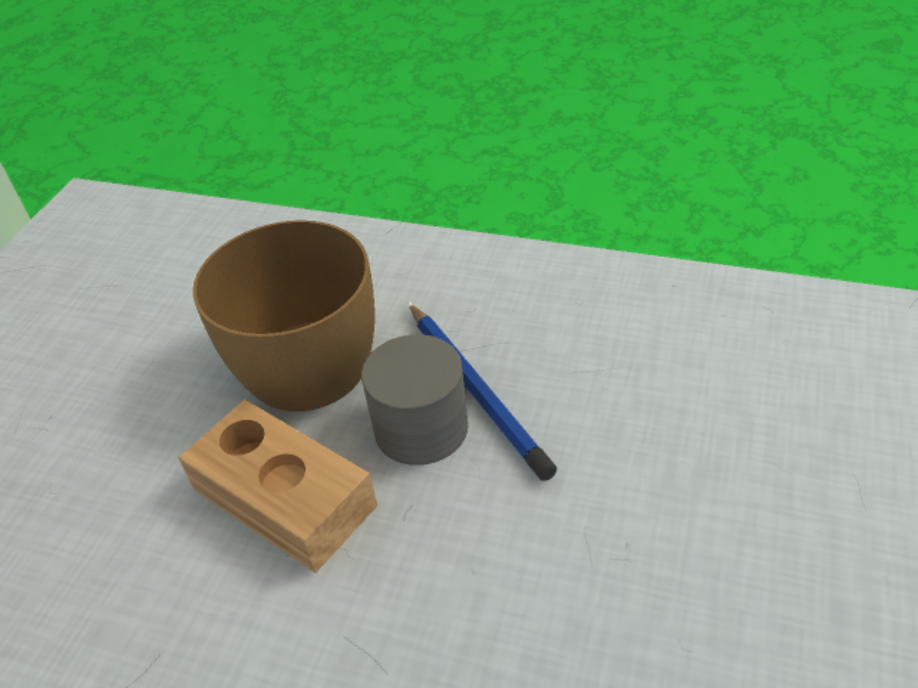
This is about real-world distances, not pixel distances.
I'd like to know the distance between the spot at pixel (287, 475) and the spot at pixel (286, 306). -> 11.3 centimetres
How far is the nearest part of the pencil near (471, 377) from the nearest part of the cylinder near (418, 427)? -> 0.6 centimetres
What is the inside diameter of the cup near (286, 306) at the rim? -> 7.8 centimetres
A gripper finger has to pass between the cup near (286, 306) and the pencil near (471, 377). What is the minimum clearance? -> 2.6 centimetres
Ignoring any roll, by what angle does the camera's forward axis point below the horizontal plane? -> 45 deg
